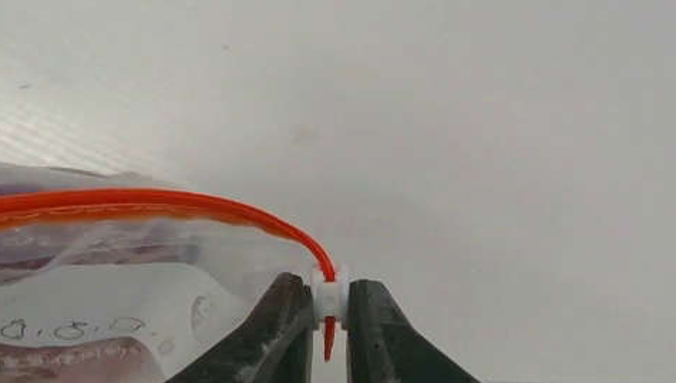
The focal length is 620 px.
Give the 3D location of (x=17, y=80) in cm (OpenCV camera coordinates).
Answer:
(-17.9, -6.2, 34.5)

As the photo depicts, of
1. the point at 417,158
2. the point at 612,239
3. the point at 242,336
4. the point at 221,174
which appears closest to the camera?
the point at 242,336

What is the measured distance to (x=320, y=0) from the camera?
40.7 centimetres

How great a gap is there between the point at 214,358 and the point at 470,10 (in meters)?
0.397

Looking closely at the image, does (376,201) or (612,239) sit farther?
(612,239)

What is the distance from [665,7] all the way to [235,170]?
37.4 centimetres

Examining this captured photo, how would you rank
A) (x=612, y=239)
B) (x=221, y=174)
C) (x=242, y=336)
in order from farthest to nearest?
(x=612, y=239) > (x=221, y=174) > (x=242, y=336)

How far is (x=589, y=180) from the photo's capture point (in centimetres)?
45.1

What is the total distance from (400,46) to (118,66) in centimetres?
18.2

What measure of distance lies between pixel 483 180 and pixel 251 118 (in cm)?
16.4

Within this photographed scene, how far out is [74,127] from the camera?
351 mm

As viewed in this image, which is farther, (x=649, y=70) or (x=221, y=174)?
(x=649, y=70)

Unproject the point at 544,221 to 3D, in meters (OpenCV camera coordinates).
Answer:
(0.147, 0.021, 0.434)

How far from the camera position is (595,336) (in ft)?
1.427

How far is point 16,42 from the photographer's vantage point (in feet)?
1.140

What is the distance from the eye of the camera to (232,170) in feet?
1.226

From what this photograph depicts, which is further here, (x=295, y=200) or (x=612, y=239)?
(x=612, y=239)

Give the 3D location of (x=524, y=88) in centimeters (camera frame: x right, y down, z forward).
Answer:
(13.5, -7.4, 44.4)

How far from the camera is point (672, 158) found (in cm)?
47.7

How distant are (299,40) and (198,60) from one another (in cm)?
6.6

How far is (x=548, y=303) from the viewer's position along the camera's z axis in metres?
0.427

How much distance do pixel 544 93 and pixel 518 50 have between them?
0.036m

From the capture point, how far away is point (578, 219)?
0.443 metres
